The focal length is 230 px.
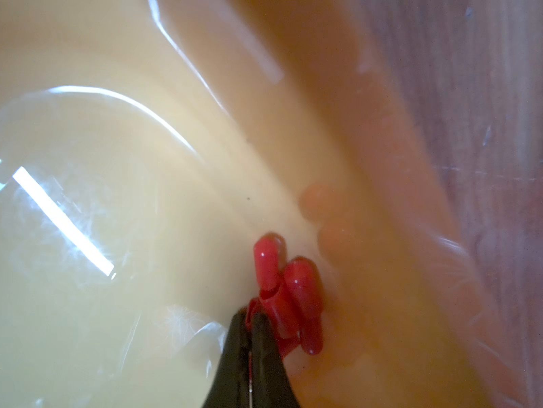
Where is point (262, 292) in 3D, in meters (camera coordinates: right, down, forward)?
(-0.004, 0.033, 0.093)

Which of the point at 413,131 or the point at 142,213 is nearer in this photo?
the point at 142,213

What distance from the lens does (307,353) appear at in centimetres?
10.3

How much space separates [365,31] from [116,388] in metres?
0.160

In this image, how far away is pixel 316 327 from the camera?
0.101 metres

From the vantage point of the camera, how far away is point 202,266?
87mm

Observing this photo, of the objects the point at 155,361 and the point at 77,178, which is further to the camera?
the point at 155,361

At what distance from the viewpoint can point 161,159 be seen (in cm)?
7.2

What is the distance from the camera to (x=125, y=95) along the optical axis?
0.064m

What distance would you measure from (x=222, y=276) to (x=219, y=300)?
0.010m

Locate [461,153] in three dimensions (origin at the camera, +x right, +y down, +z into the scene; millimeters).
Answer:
(87, -22, 111)

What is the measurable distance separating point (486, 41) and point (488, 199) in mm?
70

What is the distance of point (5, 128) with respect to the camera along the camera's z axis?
58mm

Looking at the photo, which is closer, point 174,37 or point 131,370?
point 174,37

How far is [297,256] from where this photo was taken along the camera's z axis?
0.098 m

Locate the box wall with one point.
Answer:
(377, 248)

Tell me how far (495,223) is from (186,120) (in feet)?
0.544

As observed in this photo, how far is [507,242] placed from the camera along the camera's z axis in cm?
14.2
